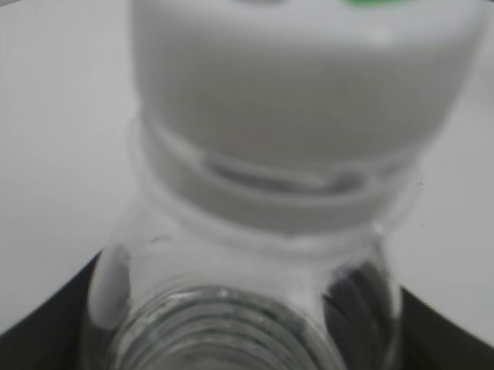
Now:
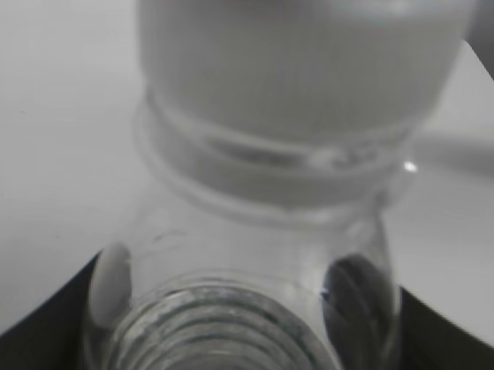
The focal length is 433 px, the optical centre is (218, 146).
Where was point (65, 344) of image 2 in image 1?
on the gripper
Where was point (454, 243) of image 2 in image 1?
out of view
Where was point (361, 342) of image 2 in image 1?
on the gripper
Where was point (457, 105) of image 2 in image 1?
out of view
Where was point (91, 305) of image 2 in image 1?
on the gripper
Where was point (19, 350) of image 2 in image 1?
on the gripper
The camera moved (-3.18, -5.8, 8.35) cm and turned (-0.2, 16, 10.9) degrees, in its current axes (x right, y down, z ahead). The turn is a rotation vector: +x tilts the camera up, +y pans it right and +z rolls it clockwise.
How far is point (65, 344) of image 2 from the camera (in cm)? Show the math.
Same point in image 1: it moves with the camera, so can't triangulate
Depth ~ 7.4 cm
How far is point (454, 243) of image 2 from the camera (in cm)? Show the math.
Same point in image 1: out of view, so can't triangulate
Depth ~ 25.8 cm
